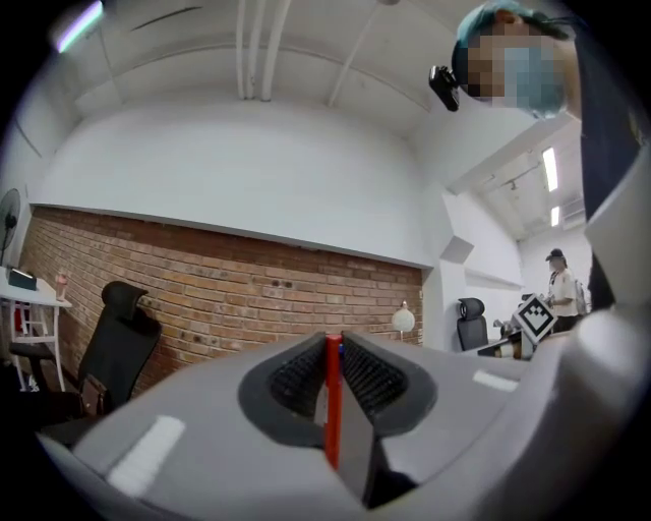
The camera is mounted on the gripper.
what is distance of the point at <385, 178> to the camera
1.163 m

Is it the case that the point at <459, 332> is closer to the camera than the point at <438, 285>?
yes

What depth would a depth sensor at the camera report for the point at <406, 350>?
0.074 m

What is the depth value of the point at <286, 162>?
0.888 m

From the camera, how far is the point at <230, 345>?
0.646 m

